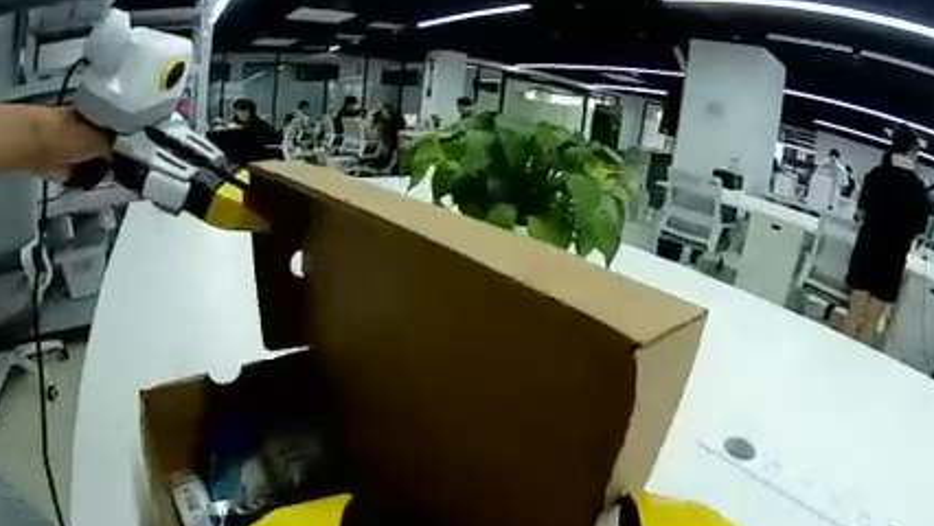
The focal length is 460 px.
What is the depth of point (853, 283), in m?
2.06
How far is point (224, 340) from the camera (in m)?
0.52
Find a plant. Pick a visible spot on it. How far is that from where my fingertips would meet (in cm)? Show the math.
Where the fingertips would meet: at (524, 487), depth ≈ 12.8 cm
Plant: at (555, 185), depth ≈ 64.4 cm
Ahead = object depth - fingertip depth = 64.4 - 12.8 = 51.6 cm
Right of the fingertips ≈ 8.8 cm
Down from the fingertips ≈ -21.8 cm
Distance = √(ahead² + right² + down²) = √(51.6² + 8.8² + (-21.8)²) = 56.7 cm
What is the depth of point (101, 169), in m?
0.24
